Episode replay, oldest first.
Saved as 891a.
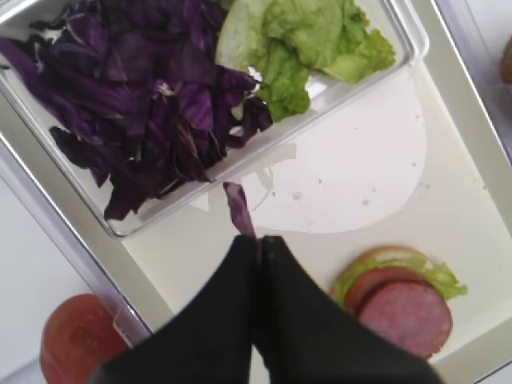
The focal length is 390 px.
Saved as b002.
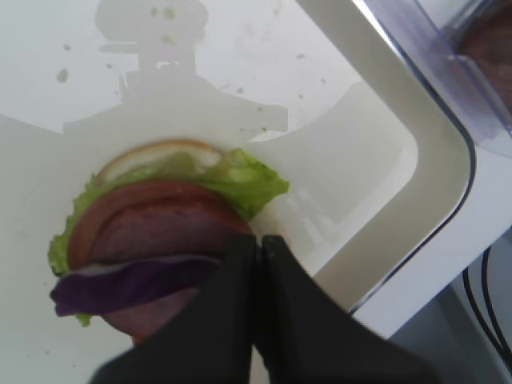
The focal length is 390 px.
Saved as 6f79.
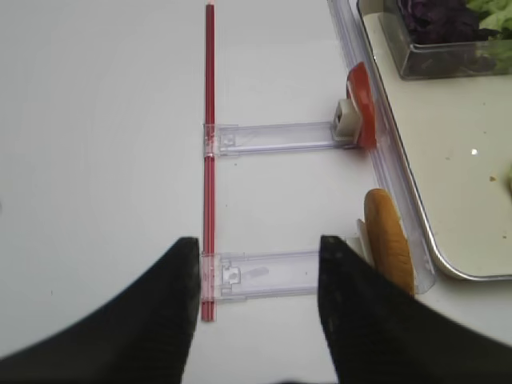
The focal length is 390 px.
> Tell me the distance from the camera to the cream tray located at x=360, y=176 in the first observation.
26.8cm
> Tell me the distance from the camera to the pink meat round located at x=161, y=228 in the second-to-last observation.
12.9cm
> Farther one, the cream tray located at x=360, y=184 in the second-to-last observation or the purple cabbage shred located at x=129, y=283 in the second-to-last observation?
the cream tray
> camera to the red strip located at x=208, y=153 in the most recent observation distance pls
39.6cm
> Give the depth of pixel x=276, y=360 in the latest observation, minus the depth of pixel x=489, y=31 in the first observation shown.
4.9cm
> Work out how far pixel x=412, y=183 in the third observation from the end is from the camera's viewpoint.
27.2cm
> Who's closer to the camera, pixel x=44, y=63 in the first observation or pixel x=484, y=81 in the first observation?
pixel x=44, y=63 in the first observation
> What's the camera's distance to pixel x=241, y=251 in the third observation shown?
34.1cm
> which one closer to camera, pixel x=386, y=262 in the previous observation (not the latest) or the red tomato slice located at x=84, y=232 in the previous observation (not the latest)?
the red tomato slice located at x=84, y=232 in the previous observation (not the latest)
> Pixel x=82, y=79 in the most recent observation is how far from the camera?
45.5cm
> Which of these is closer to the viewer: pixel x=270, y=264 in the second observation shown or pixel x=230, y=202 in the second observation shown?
pixel x=270, y=264 in the second observation shown
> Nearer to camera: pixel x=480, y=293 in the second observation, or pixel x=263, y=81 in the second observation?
pixel x=263, y=81 in the second observation
